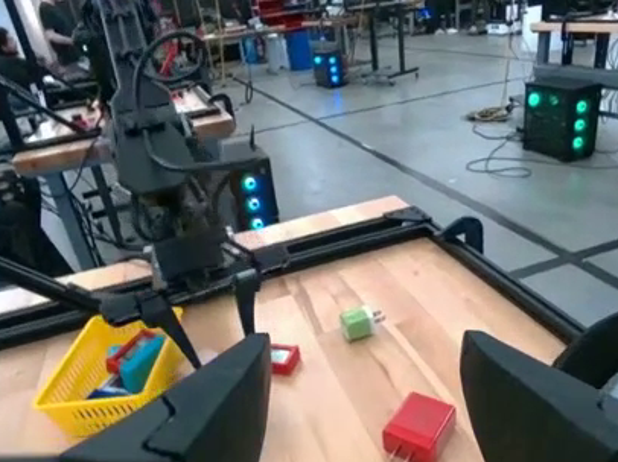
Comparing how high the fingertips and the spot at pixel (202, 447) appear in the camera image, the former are higher.
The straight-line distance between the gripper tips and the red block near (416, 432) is 340 millimetres.
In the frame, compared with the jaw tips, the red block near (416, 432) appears lower.
